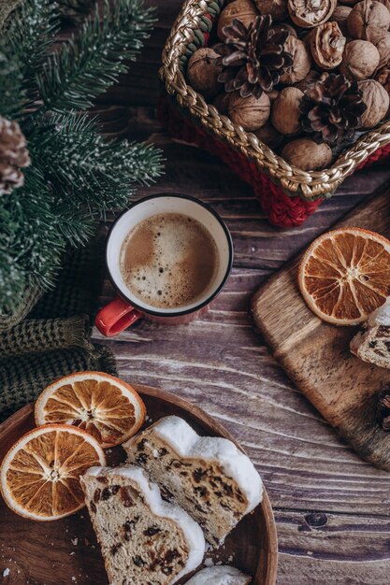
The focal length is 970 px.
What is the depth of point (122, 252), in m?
0.650
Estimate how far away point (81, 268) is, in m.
0.663
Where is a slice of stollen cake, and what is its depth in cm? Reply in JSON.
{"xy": [198, 474], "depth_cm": 60.5}
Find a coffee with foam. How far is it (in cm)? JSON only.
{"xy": [169, 261], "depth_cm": 65.1}
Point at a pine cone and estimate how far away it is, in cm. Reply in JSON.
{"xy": [252, 56], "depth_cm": 58.5}
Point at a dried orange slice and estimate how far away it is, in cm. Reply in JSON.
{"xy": [93, 406], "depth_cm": 62.8}
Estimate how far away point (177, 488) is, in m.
0.625
